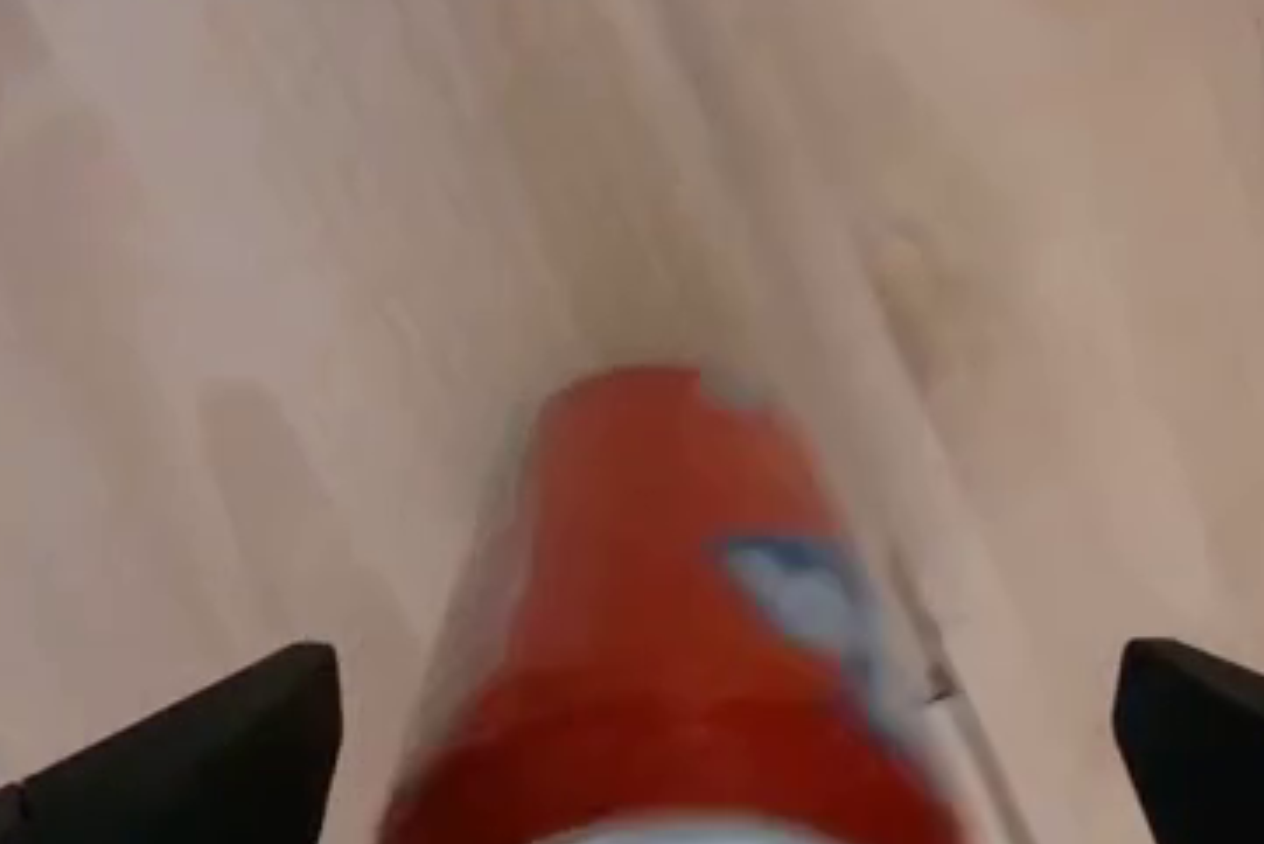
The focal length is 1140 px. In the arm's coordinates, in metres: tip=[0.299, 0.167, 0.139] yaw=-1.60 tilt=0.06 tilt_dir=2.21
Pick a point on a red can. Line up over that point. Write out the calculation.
Red can: at (674, 782)
Going straight down, the gripper lands at: (744, 680)
Error right in the image ≈ -0.007 m
Error up in the image ≈ 0.002 m
Image right, in the arm's axes = (cos(yaw), sin(yaw)) = (cos(-1.60), sin(-1.60)) = (-0.029, -1.000)
Image up, in the arm's axes = (-sin(yaw), cos(yaw)) = (1.000, -0.029)
Move = error right × image right + error up × image up = -0.007 × (-0.029, -1.000) + 0.002 × (1.000, -0.029) = (0.002, 0.007) m
Target = tip + move = (0.299, 0.167) + (0.002, 0.007) = (0.301, 0.174) m
Distance to move = √(0.002² + 0.007²) = 0.007 m
Lined up before moving (within 0.02 m)? 0.007 < 0.02, so yes
